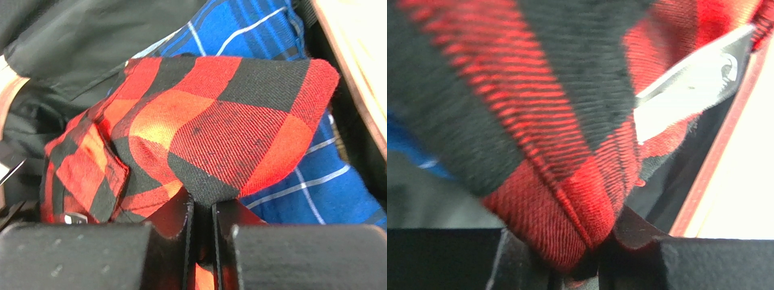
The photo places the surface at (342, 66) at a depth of 6.4 in.
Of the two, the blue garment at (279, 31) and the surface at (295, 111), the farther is the blue garment at (279, 31).
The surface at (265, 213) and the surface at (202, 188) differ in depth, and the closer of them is the surface at (202, 188).
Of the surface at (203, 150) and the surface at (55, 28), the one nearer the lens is the surface at (203, 150).
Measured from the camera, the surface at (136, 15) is 11.4 in away.
